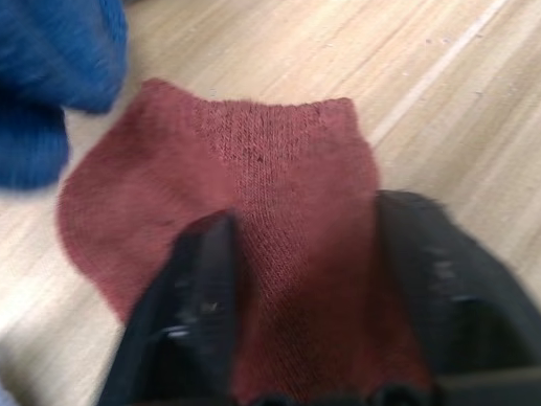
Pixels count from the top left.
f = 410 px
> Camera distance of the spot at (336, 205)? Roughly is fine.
About 0.10m from the camera.
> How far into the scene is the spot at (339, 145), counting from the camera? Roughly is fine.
Roughly 0.11m from the viewpoint.
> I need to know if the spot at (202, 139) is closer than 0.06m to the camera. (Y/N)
N
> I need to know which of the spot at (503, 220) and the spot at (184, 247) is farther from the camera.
That would be the spot at (503, 220).
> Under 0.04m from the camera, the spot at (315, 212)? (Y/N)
N
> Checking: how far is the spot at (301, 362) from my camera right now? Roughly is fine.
0.09m.
